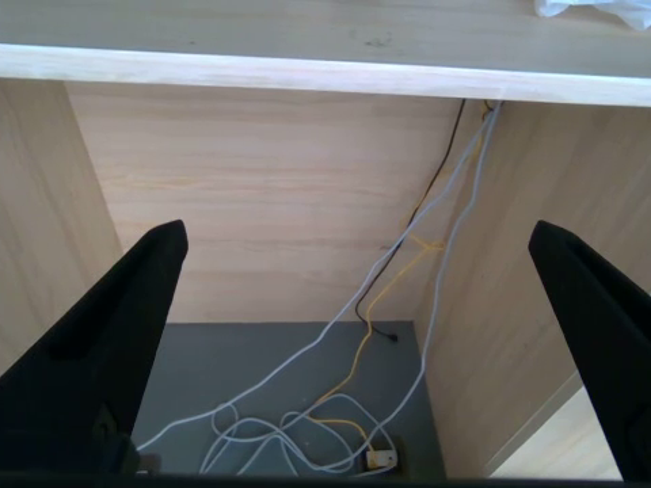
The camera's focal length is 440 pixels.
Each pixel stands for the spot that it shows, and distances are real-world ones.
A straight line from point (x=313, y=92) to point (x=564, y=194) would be 44.6 centimeters long.
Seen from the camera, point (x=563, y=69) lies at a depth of 27.8 centimeters.
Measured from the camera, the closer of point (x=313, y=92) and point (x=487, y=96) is point (x=487, y=96).
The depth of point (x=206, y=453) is 104.2 centimeters.
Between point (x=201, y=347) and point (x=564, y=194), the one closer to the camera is point (x=564, y=194).
